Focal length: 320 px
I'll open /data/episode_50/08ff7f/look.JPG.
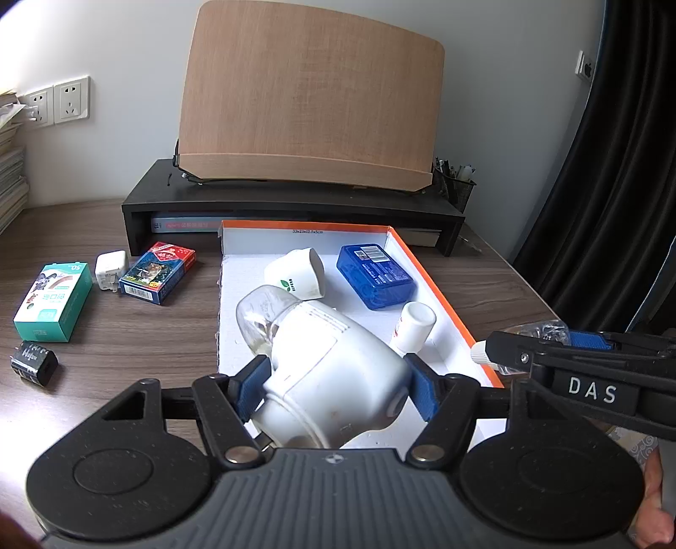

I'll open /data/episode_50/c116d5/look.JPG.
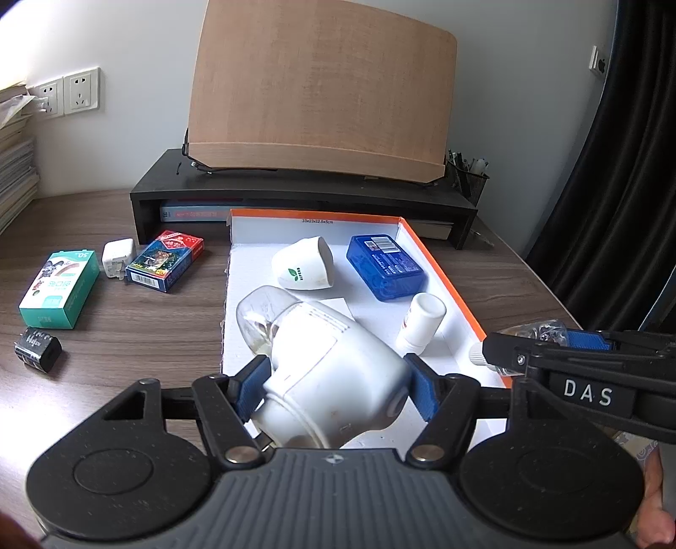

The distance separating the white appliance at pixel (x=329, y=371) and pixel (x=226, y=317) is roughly twenty-one centimetres.
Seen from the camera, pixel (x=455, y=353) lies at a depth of thirty centimetres.
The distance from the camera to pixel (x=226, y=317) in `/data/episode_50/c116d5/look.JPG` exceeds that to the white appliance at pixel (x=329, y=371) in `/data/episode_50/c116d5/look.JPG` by eighteen centimetres.
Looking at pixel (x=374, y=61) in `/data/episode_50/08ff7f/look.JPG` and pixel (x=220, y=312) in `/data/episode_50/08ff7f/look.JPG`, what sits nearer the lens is pixel (x=220, y=312) in `/data/episode_50/08ff7f/look.JPG`.
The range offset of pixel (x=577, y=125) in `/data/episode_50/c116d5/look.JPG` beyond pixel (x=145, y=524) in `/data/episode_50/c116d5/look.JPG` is fifty-five centimetres.
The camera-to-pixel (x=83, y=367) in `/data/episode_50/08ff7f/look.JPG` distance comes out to twenty-two centimetres.
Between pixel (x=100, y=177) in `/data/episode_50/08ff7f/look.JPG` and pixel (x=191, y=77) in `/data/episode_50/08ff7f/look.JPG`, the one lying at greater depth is pixel (x=100, y=177) in `/data/episode_50/08ff7f/look.JPG`.
